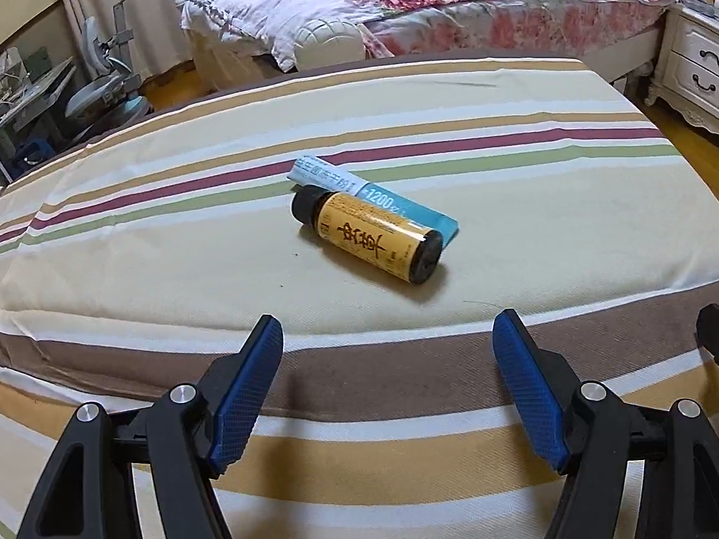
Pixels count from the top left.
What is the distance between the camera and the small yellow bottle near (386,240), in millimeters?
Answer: 139
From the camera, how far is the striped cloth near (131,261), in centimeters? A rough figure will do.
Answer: 17
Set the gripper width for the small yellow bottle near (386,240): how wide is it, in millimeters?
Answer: 22
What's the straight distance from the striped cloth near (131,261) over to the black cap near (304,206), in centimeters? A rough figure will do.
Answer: 12
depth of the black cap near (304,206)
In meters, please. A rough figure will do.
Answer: 0.16
